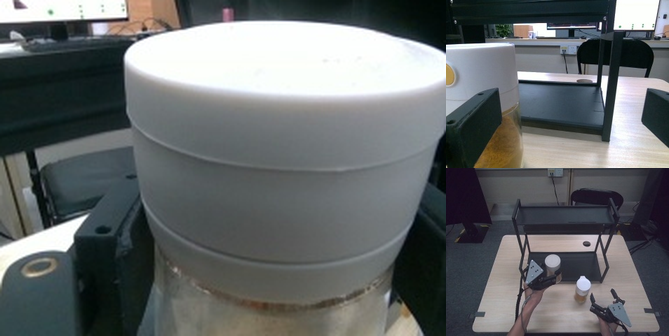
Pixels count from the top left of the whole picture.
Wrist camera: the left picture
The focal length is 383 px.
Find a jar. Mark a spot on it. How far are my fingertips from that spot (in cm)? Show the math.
Where the fingertips would meet: pixel (262, 193), depth ~ 11.4 cm
Jar: pixel (288, 175), depth ~ 5.6 cm
Forward = object depth - fingertip depth = 5.6 - 11.4 = -5.8 cm
Right of the fingertips ~ -0.1 cm
Down from the fingertips ~ -0.6 cm
Total distance = sqrt(forward**2 + right**2 + down**2) = sqrt((-5.8)**2 + (-0.1)**2 + (-0.6)**2) = 5.8 cm
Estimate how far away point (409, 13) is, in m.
1.113
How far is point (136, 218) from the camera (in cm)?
8.0
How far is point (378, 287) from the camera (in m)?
0.076
